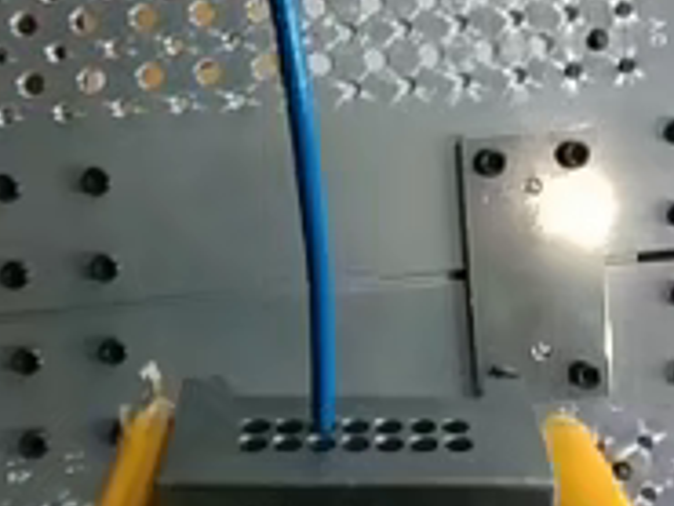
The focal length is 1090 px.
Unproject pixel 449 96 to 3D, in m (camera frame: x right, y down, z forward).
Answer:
(0.040, -0.056, 0.394)

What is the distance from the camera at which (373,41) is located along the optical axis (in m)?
0.39

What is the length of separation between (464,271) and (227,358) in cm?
9.2

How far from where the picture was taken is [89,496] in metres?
0.39

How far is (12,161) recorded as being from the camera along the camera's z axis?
38.0 centimetres

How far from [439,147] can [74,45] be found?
5.19 inches

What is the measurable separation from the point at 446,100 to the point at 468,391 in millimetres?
107

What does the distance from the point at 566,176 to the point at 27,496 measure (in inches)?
8.84

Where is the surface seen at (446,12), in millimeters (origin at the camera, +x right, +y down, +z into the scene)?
(39, -85, 391)

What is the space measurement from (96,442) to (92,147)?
105 millimetres

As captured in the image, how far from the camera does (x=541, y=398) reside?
1.312 feet

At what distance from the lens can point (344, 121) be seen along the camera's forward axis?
0.39 metres

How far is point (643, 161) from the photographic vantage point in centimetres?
40.2

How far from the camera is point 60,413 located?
38.8cm

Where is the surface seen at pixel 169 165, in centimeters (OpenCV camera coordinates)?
(-5.9, -3.1, 38.6)

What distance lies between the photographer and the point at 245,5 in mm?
384

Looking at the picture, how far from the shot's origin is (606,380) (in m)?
0.40

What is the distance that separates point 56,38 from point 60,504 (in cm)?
16.4
